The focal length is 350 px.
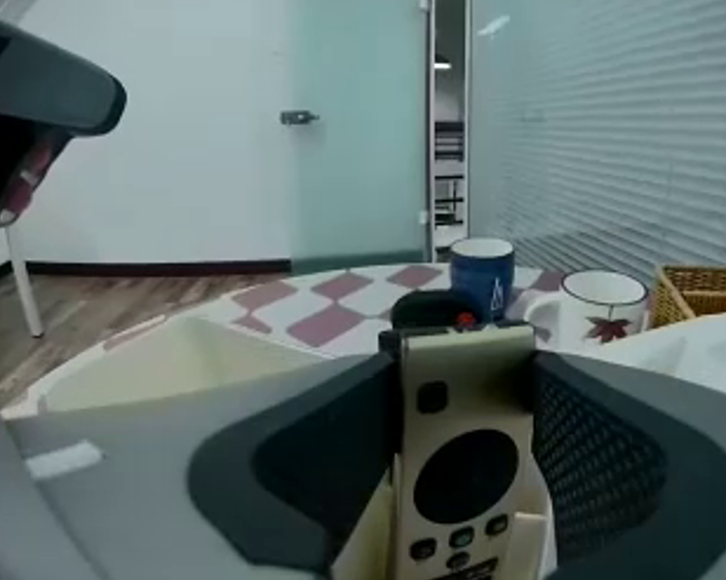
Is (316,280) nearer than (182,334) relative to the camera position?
No

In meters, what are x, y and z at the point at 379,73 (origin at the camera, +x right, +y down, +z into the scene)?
(0.043, -1.332, 1.958)

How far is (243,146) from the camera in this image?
2.170 m

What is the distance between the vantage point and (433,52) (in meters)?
1.897

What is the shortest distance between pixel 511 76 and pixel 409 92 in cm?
137.4

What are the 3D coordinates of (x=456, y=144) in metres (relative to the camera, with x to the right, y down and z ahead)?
(0.682, -1.087, 2.442)

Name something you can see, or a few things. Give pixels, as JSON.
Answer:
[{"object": "remote control", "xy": [461, 494]}]

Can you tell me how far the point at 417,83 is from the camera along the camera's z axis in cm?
198.2

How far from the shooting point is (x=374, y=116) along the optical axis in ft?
6.823

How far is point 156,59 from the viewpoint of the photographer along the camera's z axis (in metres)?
1.931

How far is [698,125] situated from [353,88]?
2.078 m

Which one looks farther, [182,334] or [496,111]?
[496,111]

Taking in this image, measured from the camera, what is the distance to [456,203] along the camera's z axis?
2.670m

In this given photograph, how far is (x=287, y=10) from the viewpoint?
5.883 feet

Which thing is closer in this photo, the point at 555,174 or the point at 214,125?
the point at 555,174

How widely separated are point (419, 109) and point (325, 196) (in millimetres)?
844

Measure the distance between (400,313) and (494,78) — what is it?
1.070m

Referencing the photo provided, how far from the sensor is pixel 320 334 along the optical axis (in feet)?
1.442
